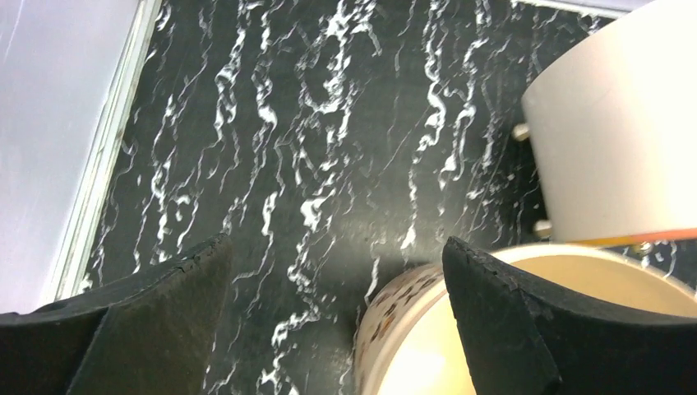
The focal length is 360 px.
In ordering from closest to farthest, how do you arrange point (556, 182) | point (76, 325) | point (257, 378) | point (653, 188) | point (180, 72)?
1. point (76, 325)
2. point (653, 188)
3. point (556, 182)
4. point (257, 378)
5. point (180, 72)

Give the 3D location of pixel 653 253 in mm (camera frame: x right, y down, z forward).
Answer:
(397, 66, 446)

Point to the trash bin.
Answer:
(411,330)

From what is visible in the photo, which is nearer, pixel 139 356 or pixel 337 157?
pixel 139 356

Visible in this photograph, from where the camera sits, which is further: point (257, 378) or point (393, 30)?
point (393, 30)

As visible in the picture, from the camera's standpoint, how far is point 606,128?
0.278 m

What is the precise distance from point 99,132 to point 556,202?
1.781 ft

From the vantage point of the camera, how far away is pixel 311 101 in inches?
18.31

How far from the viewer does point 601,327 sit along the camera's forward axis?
0.194 ft

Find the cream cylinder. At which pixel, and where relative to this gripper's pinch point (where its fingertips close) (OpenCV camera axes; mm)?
(616, 148), offset (215, -58, 122)

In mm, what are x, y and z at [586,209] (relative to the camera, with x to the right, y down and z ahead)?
(211, 7, 304)

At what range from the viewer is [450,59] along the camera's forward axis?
0.479m

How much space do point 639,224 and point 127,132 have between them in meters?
0.543

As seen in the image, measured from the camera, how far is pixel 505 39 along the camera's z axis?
485mm

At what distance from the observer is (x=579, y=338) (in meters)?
0.065

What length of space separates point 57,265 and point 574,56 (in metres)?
0.599

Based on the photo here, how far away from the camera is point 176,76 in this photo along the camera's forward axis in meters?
0.466

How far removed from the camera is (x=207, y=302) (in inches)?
4.81

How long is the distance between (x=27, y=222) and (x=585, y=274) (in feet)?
1.793
